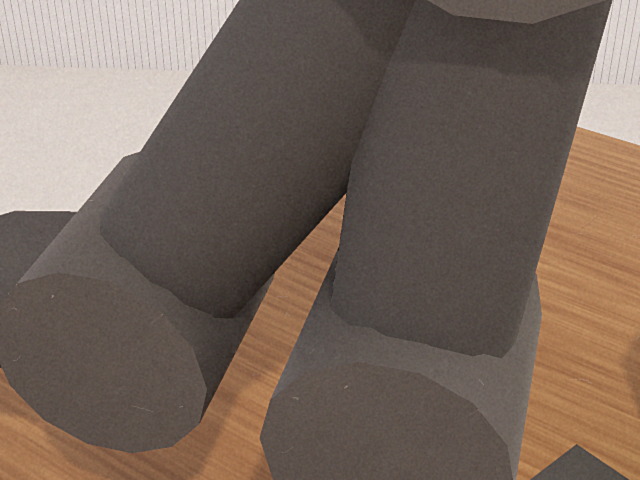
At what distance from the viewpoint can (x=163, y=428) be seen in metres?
0.476

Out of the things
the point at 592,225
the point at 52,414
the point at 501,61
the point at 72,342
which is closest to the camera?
the point at 501,61

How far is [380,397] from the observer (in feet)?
1.303

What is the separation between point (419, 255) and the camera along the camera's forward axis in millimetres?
377

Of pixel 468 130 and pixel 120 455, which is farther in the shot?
pixel 120 455

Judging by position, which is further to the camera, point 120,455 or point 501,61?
point 120,455

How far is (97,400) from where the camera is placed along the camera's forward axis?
0.477 m

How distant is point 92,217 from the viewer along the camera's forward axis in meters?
0.479

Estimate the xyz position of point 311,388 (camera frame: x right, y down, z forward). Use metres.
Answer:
(-0.003, 0.057, 0.404)

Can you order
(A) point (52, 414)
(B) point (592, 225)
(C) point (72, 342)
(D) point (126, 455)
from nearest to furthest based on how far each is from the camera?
1. (C) point (72, 342)
2. (A) point (52, 414)
3. (D) point (126, 455)
4. (B) point (592, 225)

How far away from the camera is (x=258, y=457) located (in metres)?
0.638

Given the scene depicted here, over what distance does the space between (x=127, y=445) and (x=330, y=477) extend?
0.111m

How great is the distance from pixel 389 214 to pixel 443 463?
10.3 centimetres

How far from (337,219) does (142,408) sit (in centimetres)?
40.0

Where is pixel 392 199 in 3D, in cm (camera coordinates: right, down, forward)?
(2.5, -1.4, 37.2)

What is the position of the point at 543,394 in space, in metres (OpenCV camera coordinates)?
(0.144, 0.099, 0.682)

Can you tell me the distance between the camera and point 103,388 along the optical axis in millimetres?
472

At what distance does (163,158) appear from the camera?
0.419 m

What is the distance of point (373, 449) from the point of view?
41.3 centimetres

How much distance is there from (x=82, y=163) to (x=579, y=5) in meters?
2.310

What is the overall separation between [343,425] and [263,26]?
0.155 meters

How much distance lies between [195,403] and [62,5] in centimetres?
256.4
